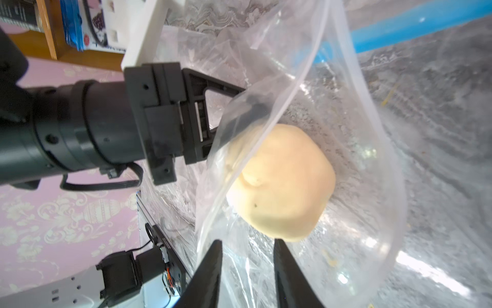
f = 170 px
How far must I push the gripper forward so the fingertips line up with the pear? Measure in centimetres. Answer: 2.9 cm
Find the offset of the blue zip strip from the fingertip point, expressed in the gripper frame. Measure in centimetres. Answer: 9.2 cm to the right, 10.4 cm up and 5.3 cm forward
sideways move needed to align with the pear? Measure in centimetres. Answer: 2.1 cm to the right
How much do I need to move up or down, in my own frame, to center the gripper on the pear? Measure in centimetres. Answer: 2.2 cm up
